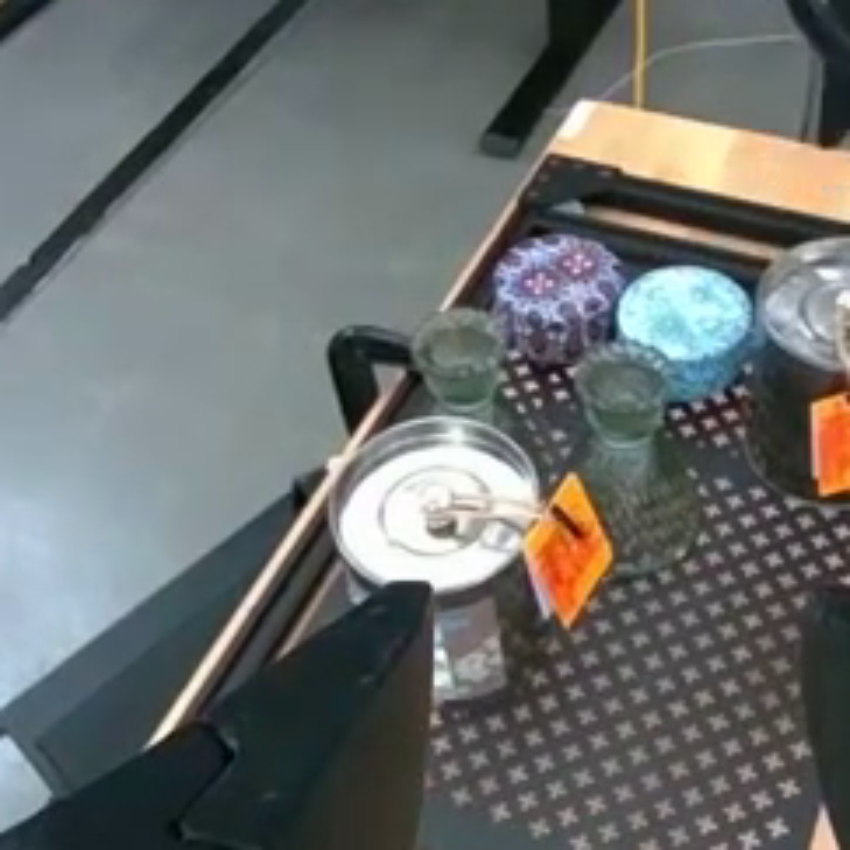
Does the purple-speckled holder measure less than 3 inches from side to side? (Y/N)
Y
